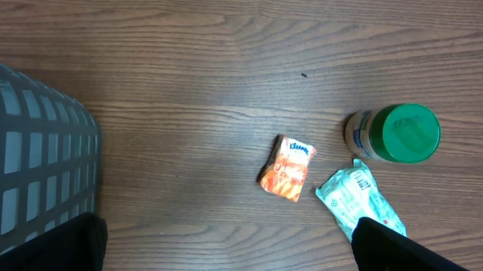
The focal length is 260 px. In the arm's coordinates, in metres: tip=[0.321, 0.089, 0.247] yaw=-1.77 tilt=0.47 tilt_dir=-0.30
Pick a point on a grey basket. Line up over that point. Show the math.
Grey basket: pixel (37, 136)
Going straight down, the gripper lands at: (217, 163)
Gap right in the image ≈ -0.136 m
Gap up in the image ≈ 0.034 m
Image right, in the arm's axes = (cos(yaw), sin(yaw)) = (cos(-1.77), sin(-1.77)) = (-0.198, -0.980)
Image up, in the arm's axes = (-sin(yaw), cos(yaw)) = (0.980, -0.198)
Move = gap right · image right + gap up · image up = -0.136 · (-0.198, -0.980) + 0.034 · (0.980, -0.198) = (0.060, 0.127) m
Target = tip + move = (0.321, 0.089) + (0.060, 0.127) = (0.381, 0.216) m
Length of the move = √(0.060² + 0.127²) = 0.140 m
Lined up before the move (within 0.02 m)? 0.140 ≥ 0.02, so no
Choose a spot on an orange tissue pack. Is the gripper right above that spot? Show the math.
Orange tissue pack: pixel (284, 173)
Going straight down, the gripper lands at: (217, 163)
Gap right in the image ≈ 0.084 m
Gap up in the image ≈ -0.007 m
Image right, in the arm's axes = (cos(yaw), sin(yaw)) = (cos(-1.77), sin(-1.77)) = (-0.198, -0.980)
Image up, in the arm's axes = (-sin(yaw), cos(yaw)) = (0.980, -0.198)
Move = gap right · image right + gap up · image up = 0.084 · (-0.198, -0.980) + (-0.007) · (0.980, -0.198) = (-0.023, -0.081) m
Target = tip + move = (0.321, 0.089) + (-0.023, -0.081) = (0.298, 0.008) m
Length of the move = √((-0.023)² + (-0.081)²) = 0.084 m
Lined up (within 0.02 m)? 0.084 ≥ 0.02, so no
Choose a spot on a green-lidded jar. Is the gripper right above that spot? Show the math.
Green-lidded jar: pixel (392, 132)
Going straight down, the gripper lands at: (217, 163)
Gap right in the image ≈ 0.186 m
Gap up in the image ≈ 0.043 m
Image right, in the arm's axes = (cos(yaw), sin(yaw)) = (cos(-1.77), sin(-1.77)) = (-0.198, -0.980)
Image up, in the arm's axes = (-sin(yaw), cos(yaw)) = (0.980, -0.198)
Move = gap right · image right + gap up · image up = 0.186 · (-0.198, -0.980) + 0.043 · (0.980, -0.198) = (0.005, -0.191) m
Target = tip + move = (0.321, 0.089) + (0.005, -0.191) = (0.326, -0.102) m
Length of the move = √(0.005² + (-0.191)²) = 0.191 m
Lined up (within 0.02 m)? 0.191 ≥ 0.02, so no
